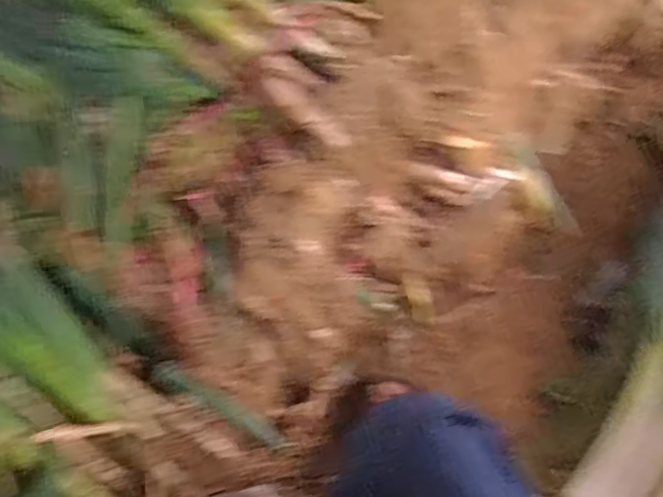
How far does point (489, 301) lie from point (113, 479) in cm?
72.3

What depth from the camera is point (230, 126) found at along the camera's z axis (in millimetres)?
807

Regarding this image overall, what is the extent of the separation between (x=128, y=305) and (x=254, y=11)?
46.2 cm

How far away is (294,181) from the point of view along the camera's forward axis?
31.43 inches

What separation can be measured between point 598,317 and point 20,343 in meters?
0.927

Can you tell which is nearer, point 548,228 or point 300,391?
point 300,391

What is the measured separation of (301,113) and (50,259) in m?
0.428

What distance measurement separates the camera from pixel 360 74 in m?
0.753

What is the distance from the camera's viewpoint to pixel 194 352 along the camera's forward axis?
0.841 metres

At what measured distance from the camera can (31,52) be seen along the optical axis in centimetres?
81.9

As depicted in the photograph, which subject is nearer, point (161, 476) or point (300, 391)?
point (161, 476)

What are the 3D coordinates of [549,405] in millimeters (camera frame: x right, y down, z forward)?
(328, 236, 849)

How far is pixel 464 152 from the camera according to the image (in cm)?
85.1

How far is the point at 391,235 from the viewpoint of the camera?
0.877m

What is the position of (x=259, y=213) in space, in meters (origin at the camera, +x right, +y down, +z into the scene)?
(-0.104, -0.051, 0.815)

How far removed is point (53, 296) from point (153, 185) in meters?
0.220

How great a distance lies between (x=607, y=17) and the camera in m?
1.259

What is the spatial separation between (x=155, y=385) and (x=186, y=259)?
190mm

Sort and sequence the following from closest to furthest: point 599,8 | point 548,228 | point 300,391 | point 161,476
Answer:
1. point 161,476
2. point 300,391
3. point 548,228
4. point 599,8

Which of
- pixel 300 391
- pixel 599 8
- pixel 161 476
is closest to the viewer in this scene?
pixel 161 476

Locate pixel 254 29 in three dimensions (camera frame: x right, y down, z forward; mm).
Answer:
(-104, -296, 763)

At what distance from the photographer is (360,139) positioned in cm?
79.8
